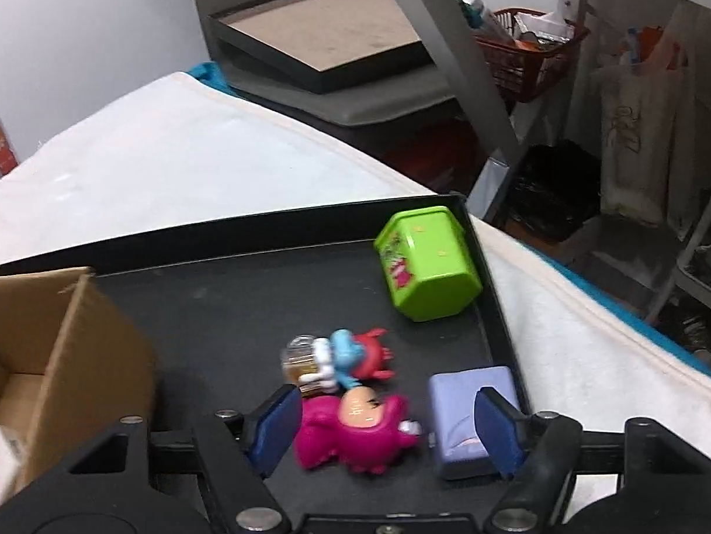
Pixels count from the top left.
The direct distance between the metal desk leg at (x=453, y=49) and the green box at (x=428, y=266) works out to 28cm.
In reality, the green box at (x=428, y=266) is 5cm wide.
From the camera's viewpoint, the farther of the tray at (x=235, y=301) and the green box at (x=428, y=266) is the tray.
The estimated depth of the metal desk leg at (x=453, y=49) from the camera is 38cm.
